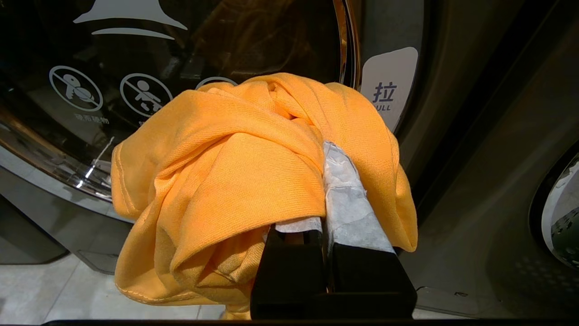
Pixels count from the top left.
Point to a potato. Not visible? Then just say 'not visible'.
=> not visible
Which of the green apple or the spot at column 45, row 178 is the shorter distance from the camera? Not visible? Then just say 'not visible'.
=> not visible
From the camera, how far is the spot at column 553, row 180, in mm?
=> Approximately 322 millimetres.
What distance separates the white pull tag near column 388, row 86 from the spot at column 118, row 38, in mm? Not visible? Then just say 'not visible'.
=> Approximately 246 millimetres.
